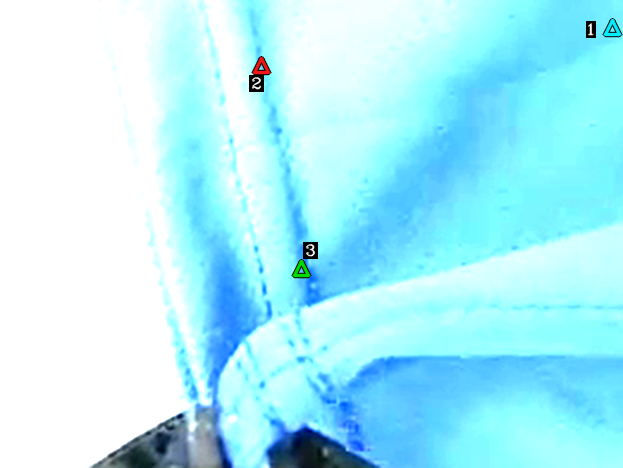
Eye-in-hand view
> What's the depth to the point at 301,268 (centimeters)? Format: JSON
{"value_cm": 14}
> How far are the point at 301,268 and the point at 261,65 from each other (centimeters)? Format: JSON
{"value_cm": 3}
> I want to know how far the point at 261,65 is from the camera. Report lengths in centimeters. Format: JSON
{"value_cm": 14}
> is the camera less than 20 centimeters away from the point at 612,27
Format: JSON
{"value": true}
